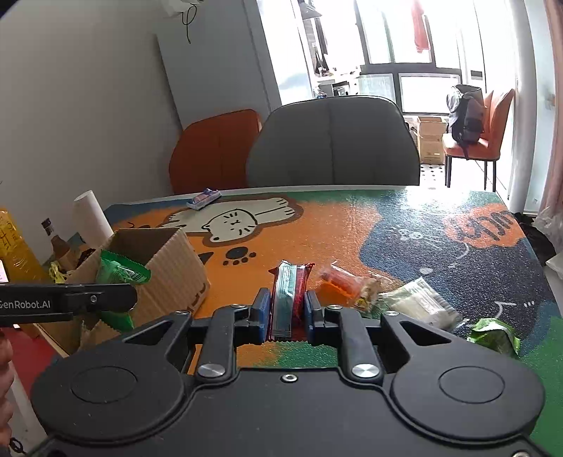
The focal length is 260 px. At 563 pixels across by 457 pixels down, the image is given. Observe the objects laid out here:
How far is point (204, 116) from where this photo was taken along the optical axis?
1053 millimetres

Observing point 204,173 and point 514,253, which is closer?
point 514,253

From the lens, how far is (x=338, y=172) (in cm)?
72.1

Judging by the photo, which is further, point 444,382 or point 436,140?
point 436,140

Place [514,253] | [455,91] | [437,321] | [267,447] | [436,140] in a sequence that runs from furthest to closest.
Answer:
[436,140], [455,91], [514,253], [437,321], [267,447]

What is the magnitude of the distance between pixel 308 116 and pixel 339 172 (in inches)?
7.39

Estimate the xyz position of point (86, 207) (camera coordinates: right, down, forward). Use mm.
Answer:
(-450, -55, 453)

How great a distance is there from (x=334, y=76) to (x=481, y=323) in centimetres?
296.8

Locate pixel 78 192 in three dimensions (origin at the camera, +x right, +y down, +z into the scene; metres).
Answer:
(-0.775, -0.149, 0.724)

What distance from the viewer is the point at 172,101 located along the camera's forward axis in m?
1.07

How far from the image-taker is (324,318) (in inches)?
3.98

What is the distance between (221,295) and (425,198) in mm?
387

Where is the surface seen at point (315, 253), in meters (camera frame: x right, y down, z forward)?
(0.037, 0.030, 0.375)

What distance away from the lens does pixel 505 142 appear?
1.39 m

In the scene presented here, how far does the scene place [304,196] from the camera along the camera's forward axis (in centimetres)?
53.3

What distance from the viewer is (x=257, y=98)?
3.071ft

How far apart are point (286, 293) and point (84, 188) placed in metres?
1.00

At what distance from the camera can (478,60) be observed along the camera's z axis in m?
1.81

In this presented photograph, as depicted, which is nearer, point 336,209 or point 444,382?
point 444,382

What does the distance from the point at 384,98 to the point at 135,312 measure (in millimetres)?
718

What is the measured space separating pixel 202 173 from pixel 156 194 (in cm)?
25.9

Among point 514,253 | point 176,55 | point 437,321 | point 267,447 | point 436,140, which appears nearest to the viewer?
point 267,447

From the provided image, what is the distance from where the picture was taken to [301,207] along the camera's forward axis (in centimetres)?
49.6
